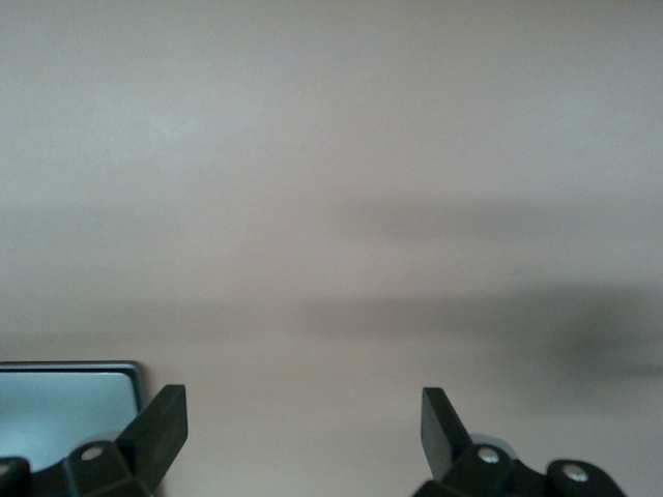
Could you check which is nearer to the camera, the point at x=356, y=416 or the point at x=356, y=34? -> the point at x=356, y=34
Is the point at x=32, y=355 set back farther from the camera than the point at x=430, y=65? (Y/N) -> Y
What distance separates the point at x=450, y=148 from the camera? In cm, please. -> ~31.5 centimeters
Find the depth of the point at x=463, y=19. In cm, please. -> ~29.6 centimeters
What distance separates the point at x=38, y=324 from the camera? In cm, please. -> ~35.2 centimeters
